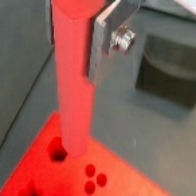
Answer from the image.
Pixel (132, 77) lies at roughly 19.4 in from the camera.
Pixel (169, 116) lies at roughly 17.7 in from the camera.
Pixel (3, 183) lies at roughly 13.8 in from the camera.
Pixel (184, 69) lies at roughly 19.9 in from the camera.
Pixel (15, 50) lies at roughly 16.8 in from the camera.
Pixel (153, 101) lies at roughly 18.3 in from the camera.
